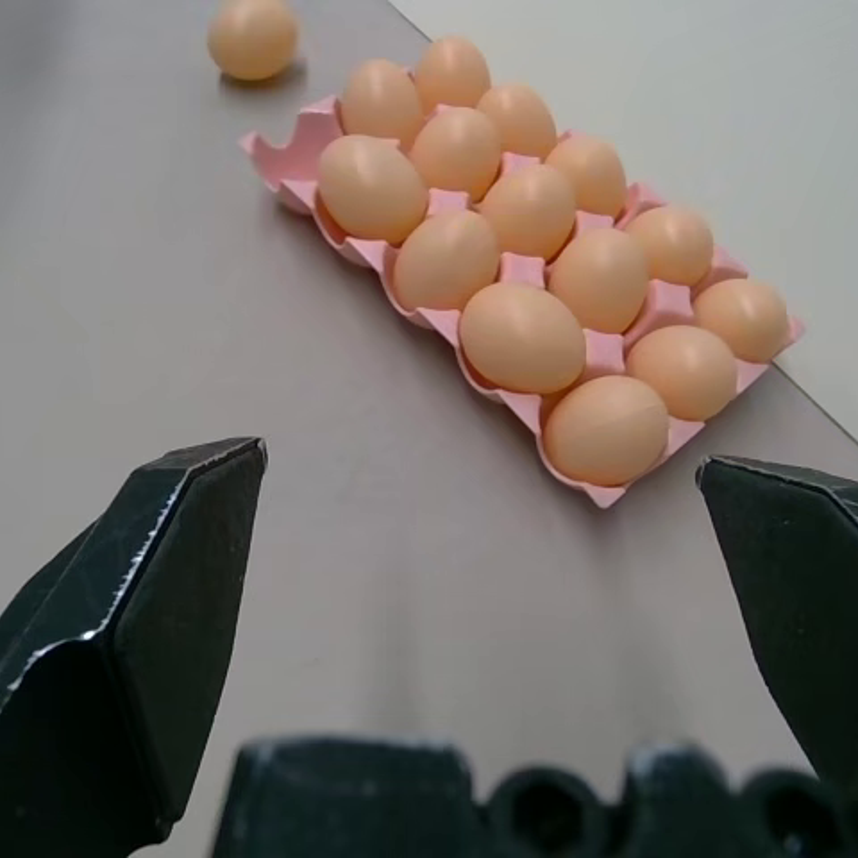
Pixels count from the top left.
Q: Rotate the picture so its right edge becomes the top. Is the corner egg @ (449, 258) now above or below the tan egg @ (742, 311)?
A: below
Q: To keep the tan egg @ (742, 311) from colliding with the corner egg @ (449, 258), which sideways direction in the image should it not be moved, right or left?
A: left
